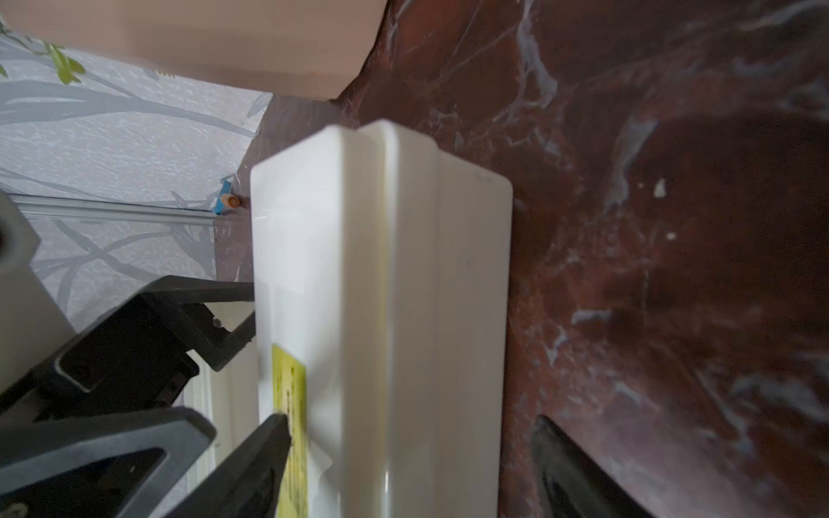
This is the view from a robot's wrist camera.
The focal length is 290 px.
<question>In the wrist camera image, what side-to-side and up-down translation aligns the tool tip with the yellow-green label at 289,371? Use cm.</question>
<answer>left: 4.3 centimetres, then up: 0.6 centimetres</answer>
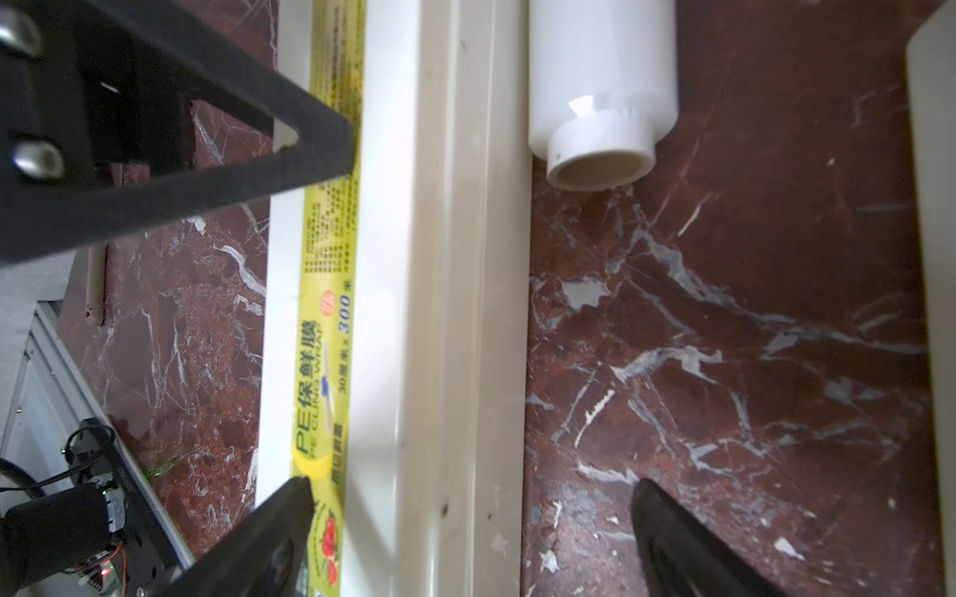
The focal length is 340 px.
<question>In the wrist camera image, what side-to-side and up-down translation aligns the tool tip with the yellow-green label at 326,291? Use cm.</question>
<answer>left: 4.7 centimetres, then up: 4.1 centimetres</answer>
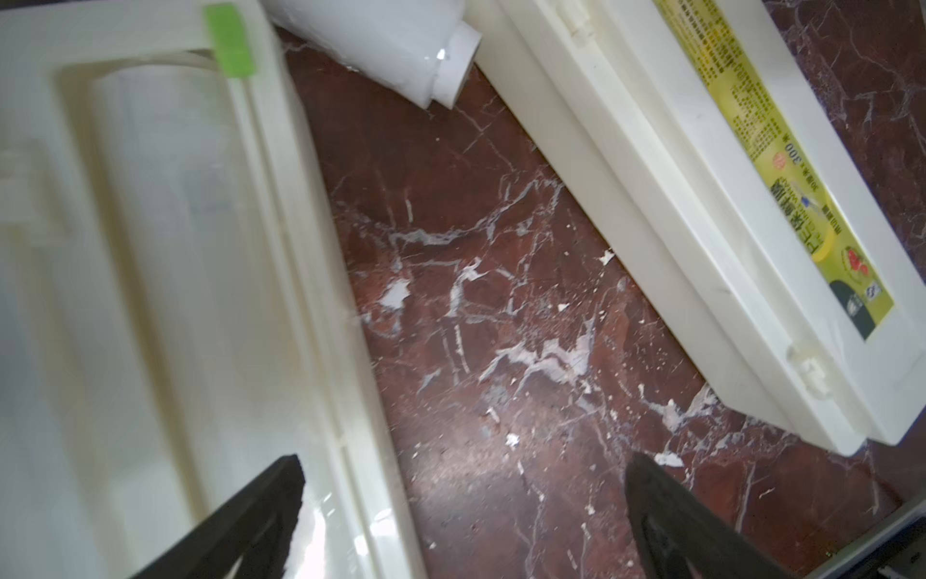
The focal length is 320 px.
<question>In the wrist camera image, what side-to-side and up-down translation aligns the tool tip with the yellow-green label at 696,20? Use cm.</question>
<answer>right: 11.0 centimetres, then up: 12.4 centimetres</answer>
